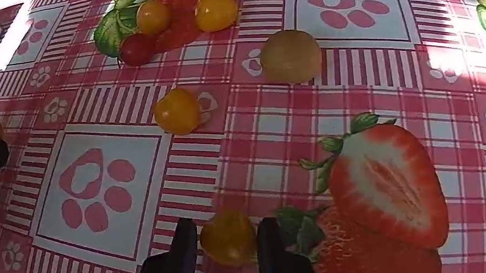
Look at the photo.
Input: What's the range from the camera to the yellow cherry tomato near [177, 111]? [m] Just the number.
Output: 0.147
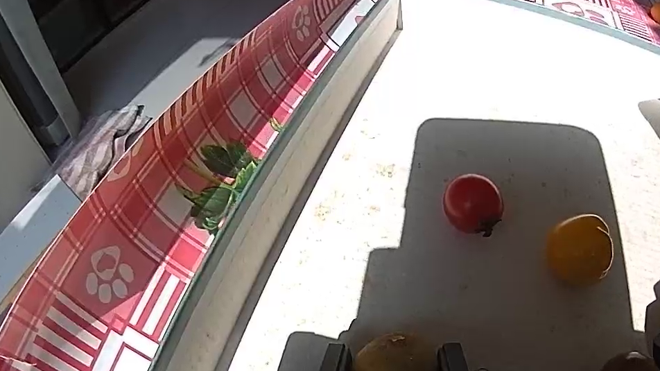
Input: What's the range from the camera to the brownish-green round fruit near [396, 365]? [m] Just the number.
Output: 0.106
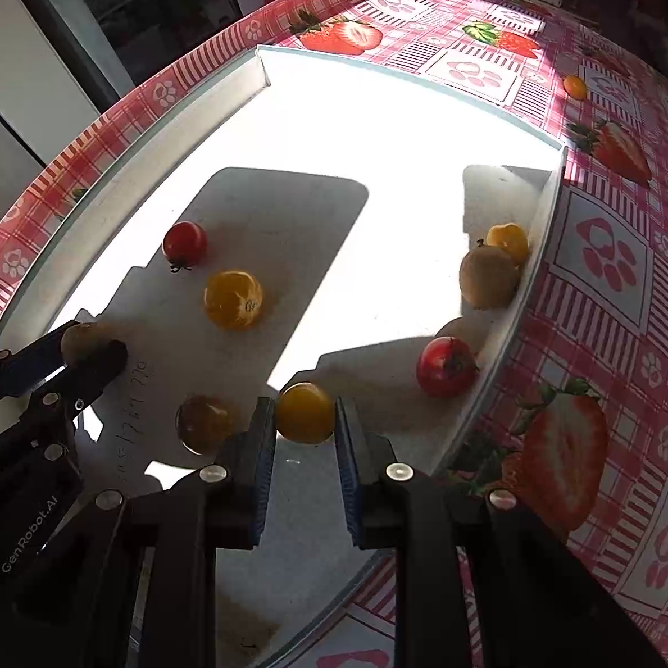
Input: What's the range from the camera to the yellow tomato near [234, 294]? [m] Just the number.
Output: 0.130
